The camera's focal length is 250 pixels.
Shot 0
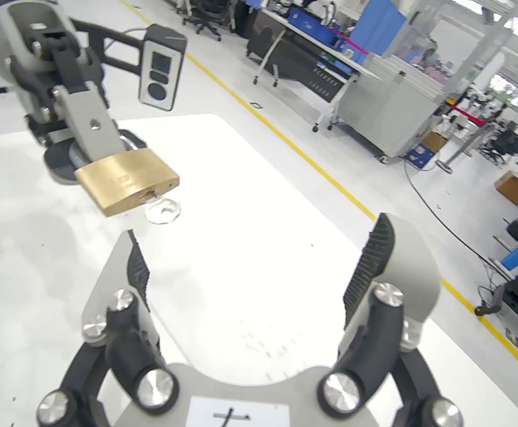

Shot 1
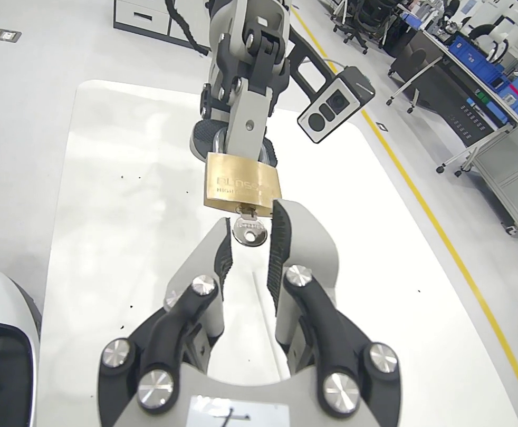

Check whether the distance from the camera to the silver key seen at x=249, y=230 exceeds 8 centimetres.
yes

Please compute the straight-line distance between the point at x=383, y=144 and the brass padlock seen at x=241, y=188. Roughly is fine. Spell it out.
two hundred forty-three centimetres

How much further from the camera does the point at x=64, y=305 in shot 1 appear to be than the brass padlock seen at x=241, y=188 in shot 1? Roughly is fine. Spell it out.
eight centimetres

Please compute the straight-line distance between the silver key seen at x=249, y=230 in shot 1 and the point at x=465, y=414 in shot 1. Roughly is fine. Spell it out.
forty-two centimetres

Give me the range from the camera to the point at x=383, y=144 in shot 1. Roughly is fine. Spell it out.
two hundred twenty-four centimetres

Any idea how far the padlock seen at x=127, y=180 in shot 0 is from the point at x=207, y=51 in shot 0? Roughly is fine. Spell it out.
three hundred sixty-one centimetres

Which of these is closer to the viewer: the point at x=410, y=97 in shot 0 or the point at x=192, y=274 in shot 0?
the point at x=192, y=274 in shot 0

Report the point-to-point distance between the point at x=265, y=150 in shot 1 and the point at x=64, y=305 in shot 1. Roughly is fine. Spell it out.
twenty-four centimetres

